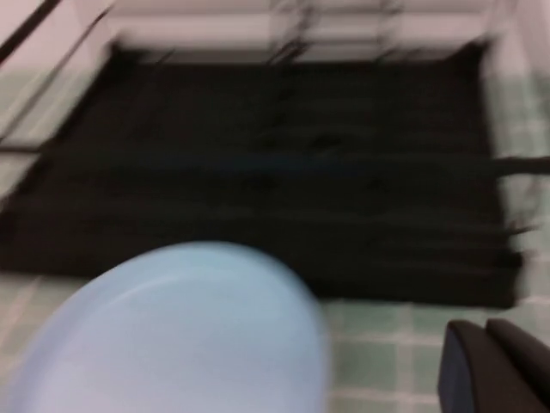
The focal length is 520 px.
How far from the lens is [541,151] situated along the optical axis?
465 mm

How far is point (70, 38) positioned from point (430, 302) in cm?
52.1

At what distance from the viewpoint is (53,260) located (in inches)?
16.33

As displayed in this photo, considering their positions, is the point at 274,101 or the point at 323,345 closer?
the point at 323,345

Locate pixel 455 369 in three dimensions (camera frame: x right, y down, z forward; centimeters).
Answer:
(3.7, 3.1, 10.3)

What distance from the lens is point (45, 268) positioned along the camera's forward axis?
41.1 centimetres

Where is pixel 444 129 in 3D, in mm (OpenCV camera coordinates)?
(165, -78, 489)

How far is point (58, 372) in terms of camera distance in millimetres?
337

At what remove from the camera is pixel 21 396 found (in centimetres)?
32.7

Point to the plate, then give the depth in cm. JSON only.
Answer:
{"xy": [173, 336], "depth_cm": 35.0}

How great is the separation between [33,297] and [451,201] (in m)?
0.34

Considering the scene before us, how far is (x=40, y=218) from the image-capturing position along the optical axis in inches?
17.51

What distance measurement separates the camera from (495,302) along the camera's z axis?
0.36 m

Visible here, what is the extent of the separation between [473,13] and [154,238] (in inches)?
16.18

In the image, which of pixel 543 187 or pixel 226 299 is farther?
pixel 543 187

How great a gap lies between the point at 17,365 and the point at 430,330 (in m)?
0.28

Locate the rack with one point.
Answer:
(284,172)

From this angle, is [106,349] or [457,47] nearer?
[106,349]

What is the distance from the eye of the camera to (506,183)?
17.27 inches
